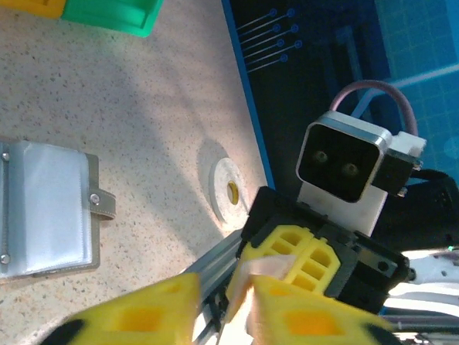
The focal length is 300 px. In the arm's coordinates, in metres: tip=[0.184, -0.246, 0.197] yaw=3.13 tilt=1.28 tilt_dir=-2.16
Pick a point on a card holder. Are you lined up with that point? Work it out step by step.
Card holder: pixel (30, 204)
Spot straight below the gripper: left of the picture
Gap right in the picture ≈ 0.022 m
Gap up in the picture ≈ 0.068 m
Picture right, in the arm's axes = (cos(yaw), sin(yaw)) = (cos(3.13), sin(3.13)) = (-1.000, 0.012)
Picture up, in the arm's axes = (-sin(yaw), cos(yaw)) = (-0.012, -1.000)
Move = gap right · picture right + gap up · picture up = 0.022 · (-1.000, 0.012) + 0.068 · (-0.012, -1.000) = (-0.023, -0.068) m
Goal = tip + move = (0.184, -0.246) + (-0.023, -0.068) = (0.161, -0.314) m
Length of the move = √((-0.023)² + (-0.068)²) = 0.072 m
Lined up (within 0.02 m)? 0.072 ≥ 0.02, so no
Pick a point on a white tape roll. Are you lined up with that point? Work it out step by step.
White tape roll: pixel (227, 192)
Spot straight below the gripper: left of the picture
Gap right in the picture ≈ 0.329 m
Gap up in the picture ≈ 0.198 m
Picture right, in the arm's axes = (cos(yaw), sin(yaw)) = (cos(3.13), sin(3.13)) = (-1.000, 0.012)
Picture up, in the arm's axes = (-sin(yaw), cos(yaw)) = (-0.012, -1.000)
Move = gap right · picture right + gap up · picture up = 0.329 · (-1.000, 0.012) + 0.198 · (-0.012, -1.000) = (-0.331, -0.194) m
Goal = tip + move = (0.184, -0.246) + (-0.331, -0.194) = (-0.147, -0.440) m
Length of the move = √((-0.331)² + (-0.194)²) = 0.384 m
Lined up (within 0.02 m)? 0.384 ≥ 0.02, so no
